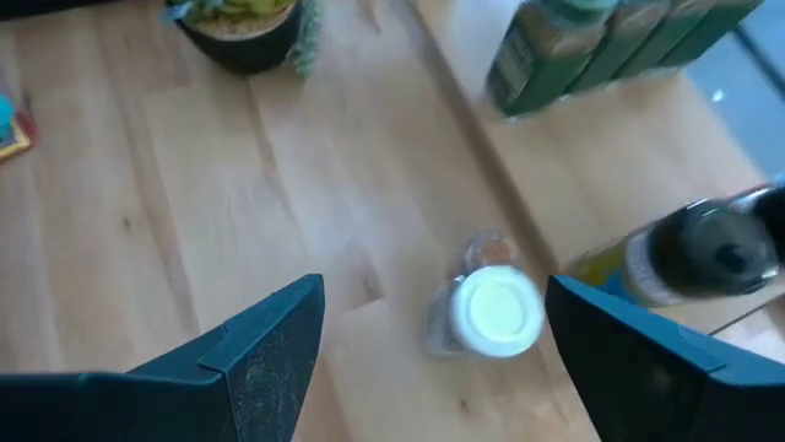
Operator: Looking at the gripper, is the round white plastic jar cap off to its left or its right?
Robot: Hmm, right.
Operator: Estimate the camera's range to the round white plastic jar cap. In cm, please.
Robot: 19.5 centimetres.
